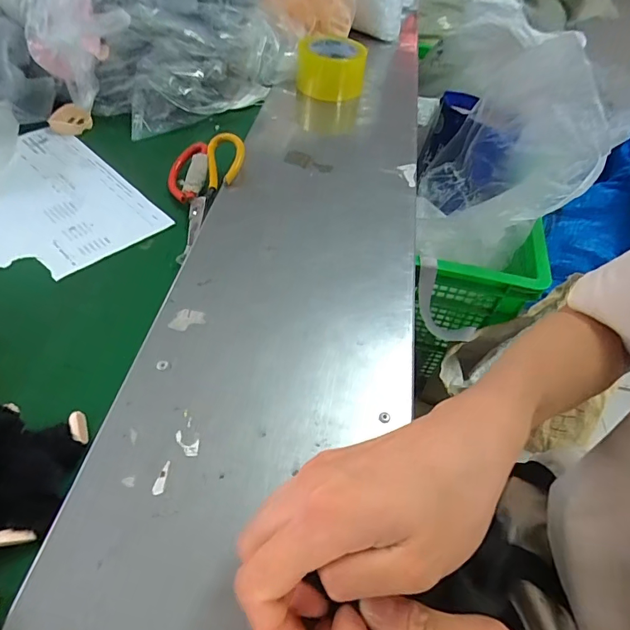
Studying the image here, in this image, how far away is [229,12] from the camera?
61.8cm

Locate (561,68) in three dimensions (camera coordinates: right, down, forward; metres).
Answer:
(0.430, -0.430, 0.750)

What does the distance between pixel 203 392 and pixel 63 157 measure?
431 mm

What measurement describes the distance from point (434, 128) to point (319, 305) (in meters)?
0.80

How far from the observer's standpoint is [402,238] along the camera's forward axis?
49.0 centimetres

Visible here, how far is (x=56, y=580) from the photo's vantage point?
0.869 feet

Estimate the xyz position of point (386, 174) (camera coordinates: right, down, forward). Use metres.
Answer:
(0.095, -0.189, 0.576)

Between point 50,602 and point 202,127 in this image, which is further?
point 202,127

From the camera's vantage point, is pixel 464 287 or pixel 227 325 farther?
pixel 464 287

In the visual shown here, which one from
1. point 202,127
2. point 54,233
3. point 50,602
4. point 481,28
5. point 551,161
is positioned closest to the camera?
point 50,602

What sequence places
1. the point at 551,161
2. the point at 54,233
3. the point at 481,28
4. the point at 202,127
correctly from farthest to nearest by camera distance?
the point at 481,28, the point at 551,161, the point at 202,127, the point at 54,233

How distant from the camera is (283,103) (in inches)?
29.52

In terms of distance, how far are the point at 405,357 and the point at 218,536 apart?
0.21 metres

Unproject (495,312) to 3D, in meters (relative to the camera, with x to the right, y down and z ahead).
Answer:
(0.328, -0.005, 0.782)

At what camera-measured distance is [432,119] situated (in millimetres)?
1079

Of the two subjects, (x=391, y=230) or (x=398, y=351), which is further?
(x=391, y=230)

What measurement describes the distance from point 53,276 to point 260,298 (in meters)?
0.22

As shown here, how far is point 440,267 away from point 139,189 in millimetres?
483

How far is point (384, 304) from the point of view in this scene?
16.82 inches

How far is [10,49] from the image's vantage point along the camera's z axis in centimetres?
57.9

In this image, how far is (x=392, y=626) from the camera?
194mm

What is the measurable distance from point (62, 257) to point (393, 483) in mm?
436

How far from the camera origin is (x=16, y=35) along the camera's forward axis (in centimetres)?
57.8
